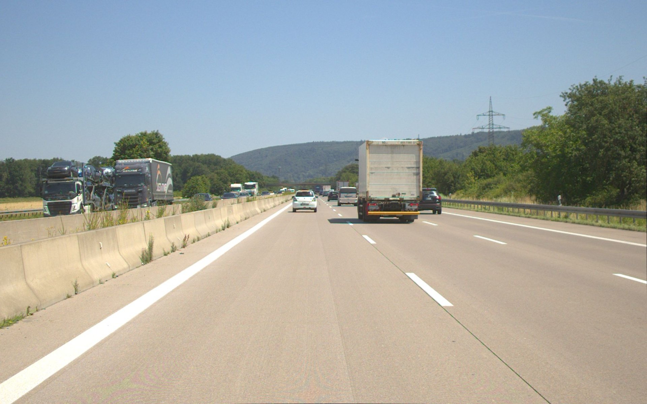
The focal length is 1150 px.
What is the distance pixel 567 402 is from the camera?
8.32m

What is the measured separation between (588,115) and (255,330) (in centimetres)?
7020

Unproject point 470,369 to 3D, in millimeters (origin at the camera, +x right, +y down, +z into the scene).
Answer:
(1276, 1457, 9887)

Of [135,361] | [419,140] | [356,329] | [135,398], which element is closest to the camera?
[135,398]

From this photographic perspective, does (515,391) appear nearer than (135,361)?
Yes

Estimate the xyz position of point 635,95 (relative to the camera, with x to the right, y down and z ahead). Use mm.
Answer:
(20889, -6753, 76811)

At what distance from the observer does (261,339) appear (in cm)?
1168

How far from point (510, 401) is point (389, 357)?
7.51 ft

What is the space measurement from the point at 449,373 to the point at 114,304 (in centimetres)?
673

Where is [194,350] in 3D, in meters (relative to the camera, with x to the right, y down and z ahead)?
(-1.20, 1.44, 10.98)

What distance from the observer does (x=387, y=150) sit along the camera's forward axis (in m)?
51.6

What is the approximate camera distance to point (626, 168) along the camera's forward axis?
2993 inches

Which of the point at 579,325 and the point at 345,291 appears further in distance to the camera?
the point at 345,291

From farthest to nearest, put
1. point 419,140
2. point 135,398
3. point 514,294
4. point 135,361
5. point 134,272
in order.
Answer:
1. point 419,140
2. point 134,272
3. point 514,294
4. point 135,361
5. point 135,398

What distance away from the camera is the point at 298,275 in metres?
20.3

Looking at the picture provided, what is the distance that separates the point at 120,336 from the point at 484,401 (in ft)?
15.7

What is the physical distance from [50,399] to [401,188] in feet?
143

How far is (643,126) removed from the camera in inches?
2967

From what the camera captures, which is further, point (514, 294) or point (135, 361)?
point (514, 294)

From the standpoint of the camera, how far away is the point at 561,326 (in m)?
13.1

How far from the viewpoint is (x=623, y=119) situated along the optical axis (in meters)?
75.7

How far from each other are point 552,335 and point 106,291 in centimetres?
744

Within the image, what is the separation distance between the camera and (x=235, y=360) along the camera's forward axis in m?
10.3
